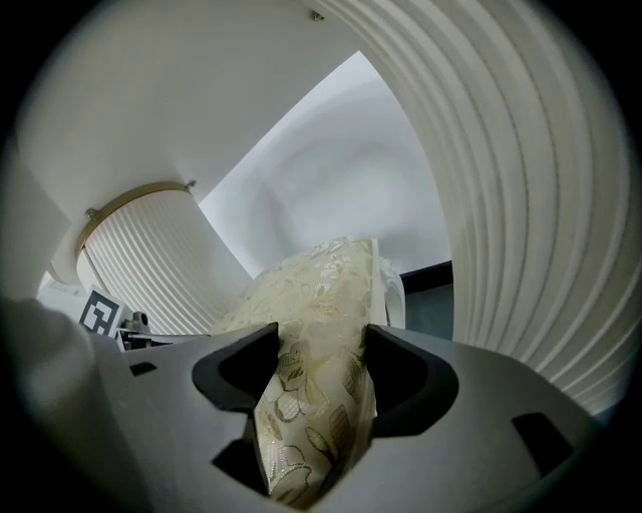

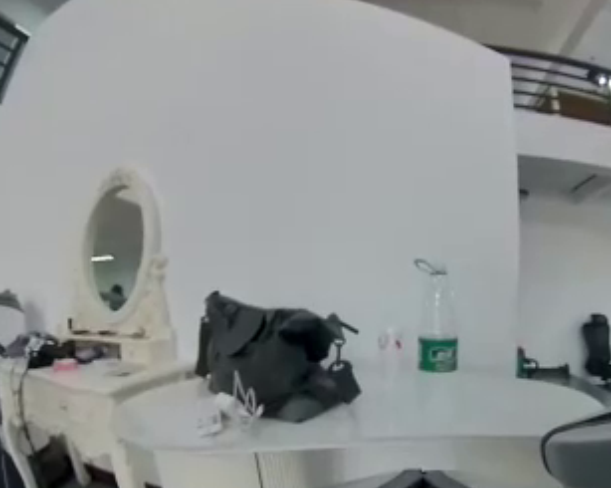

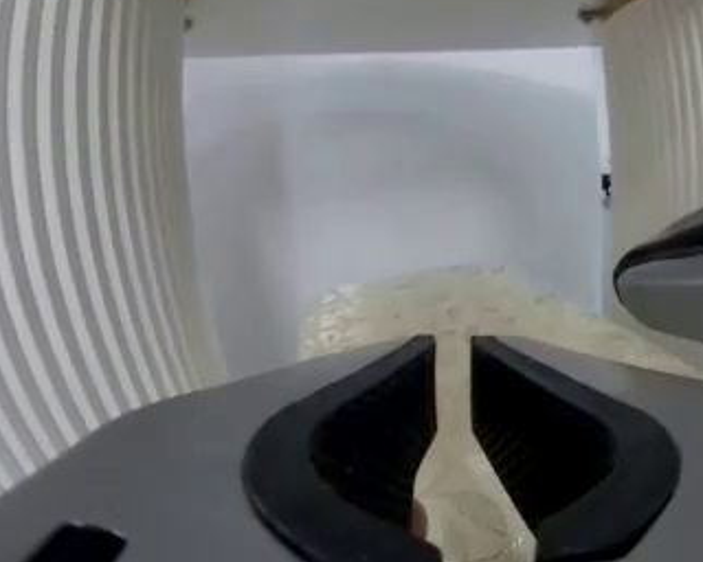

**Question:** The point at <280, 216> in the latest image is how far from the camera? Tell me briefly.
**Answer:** That's 57.7 centimetres.

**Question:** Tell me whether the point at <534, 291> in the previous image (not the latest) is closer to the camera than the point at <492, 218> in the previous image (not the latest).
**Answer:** no

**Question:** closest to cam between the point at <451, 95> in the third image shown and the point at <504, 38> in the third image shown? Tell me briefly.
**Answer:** The nearer one is the point at <504, 38> in the third image shown.

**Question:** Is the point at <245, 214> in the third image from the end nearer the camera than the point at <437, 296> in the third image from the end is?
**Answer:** no

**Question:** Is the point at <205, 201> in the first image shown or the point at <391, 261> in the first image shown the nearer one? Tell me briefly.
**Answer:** The point at <391, 261> in the first image shown is closest.

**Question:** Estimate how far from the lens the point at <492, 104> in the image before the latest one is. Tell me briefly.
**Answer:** Looks like 101.3 centimetres.

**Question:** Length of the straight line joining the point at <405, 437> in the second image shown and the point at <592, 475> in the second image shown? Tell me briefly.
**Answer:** ~45.9 centimetres

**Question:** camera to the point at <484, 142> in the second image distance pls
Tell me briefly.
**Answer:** 99.1 centimetres or so.

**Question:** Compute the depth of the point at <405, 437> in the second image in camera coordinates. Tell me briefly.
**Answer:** About 42.2 centimetres from the camera.

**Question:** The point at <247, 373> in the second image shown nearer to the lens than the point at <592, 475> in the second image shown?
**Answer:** no

